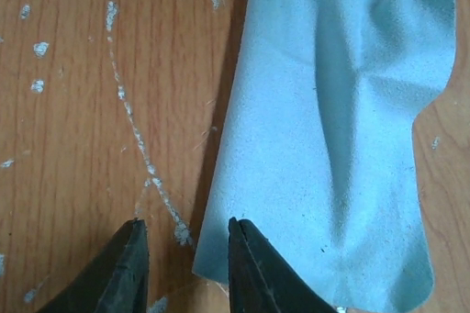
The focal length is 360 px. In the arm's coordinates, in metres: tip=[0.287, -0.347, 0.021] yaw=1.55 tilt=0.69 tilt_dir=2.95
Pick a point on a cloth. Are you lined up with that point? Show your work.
Cloth: pixel (348, 50)
Where the gripper would land if lowered straight down: (182, 238)
Gap right in the image ≈ 0.055 m
Gap up in the image ≈ 0.060 m
Image right, in the arm's axes = (cos(yaw), sin(yaw)) = (cos(1.55), sin(1.55)) = (0.021, 1.000)
Image up, in the arm's axes = (-sin(yaw), cos(yaw)) = (-1.000, 0.021)
Move = gap right × image right + gap up × image up = 0.055 × (0.021, 1.000) + 0.060 × (-1.000, 0.021) = (-0.059, 0.056) m
Goal = tip + move = (0.287, -0.347) + (-0.059, 0.056) = (0.228, -0.291) m
Length of the move = √((-0.059)² + 0.056²) = 0.081 m
Lined up (within 0.02 m)? 0.081 ≥ 0.02, so no
